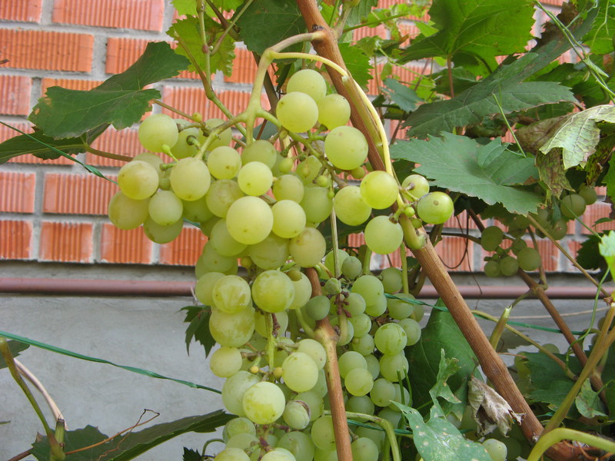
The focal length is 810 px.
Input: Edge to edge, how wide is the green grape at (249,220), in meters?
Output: 0.021
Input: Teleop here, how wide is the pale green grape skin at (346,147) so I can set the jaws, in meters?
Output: 0.020
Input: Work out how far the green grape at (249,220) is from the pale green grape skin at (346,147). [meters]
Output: 0.057
